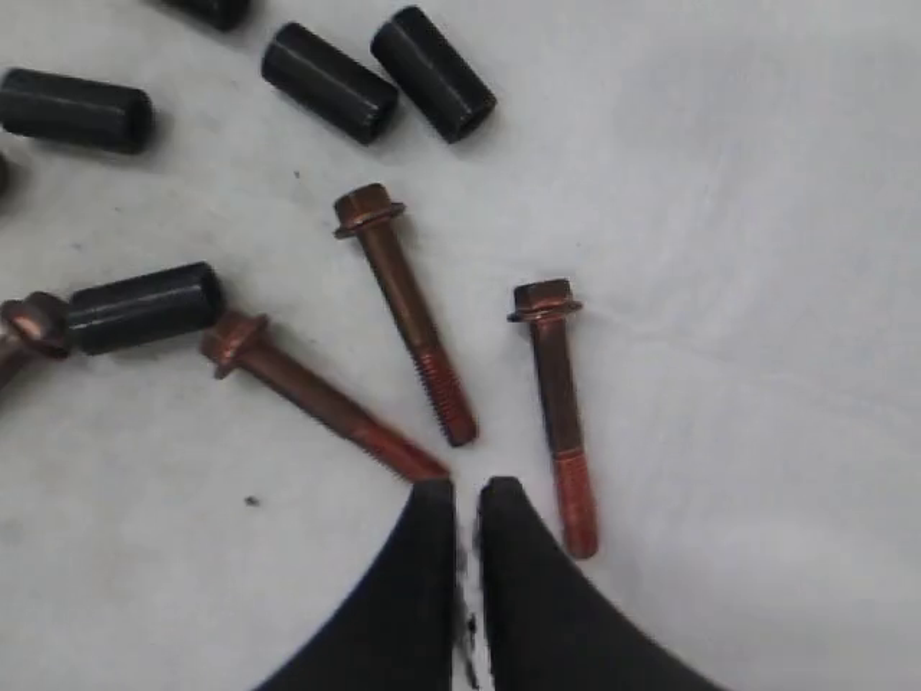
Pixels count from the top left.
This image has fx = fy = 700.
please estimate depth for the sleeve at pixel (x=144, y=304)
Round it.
The sleeve at pixel (x=144, y=304) sits 7 in from the camera.

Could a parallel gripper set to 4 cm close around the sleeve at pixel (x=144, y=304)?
Yes.

